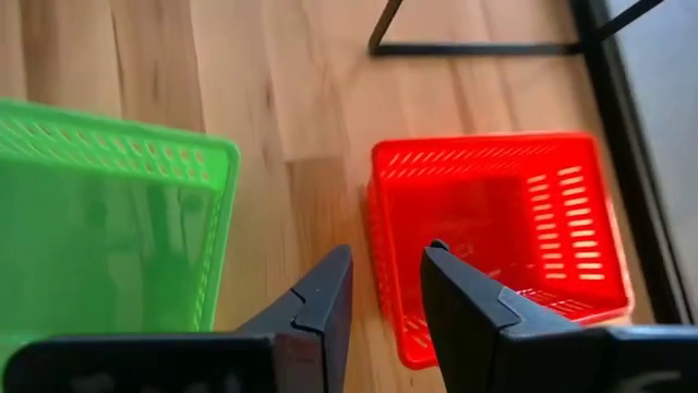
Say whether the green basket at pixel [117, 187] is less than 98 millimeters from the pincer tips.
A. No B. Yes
A. No
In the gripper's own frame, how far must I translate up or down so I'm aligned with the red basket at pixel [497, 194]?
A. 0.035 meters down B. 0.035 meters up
A. 0.035 meters down
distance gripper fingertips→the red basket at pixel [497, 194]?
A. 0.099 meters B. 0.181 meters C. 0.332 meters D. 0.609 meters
B. 0.181 meters
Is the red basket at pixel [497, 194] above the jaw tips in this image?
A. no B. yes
B. yes
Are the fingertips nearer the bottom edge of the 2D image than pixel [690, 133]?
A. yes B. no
A. yes
